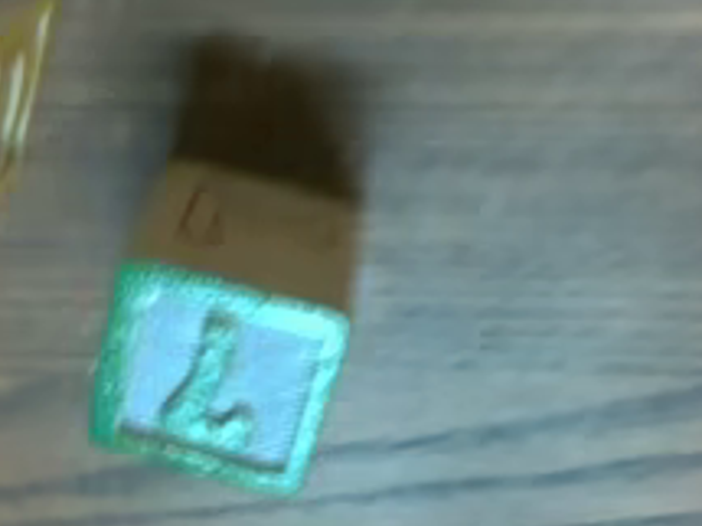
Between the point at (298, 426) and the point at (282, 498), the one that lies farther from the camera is the point at (282, 498).
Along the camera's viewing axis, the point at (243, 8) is 14.0 cm out.
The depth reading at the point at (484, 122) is 14.7 cm.
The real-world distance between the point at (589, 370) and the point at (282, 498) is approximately 5.5 cm.
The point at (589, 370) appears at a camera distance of 16.5 cm.
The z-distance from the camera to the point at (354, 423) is 17.2 cm.
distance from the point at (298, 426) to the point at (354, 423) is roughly 3.9 cm
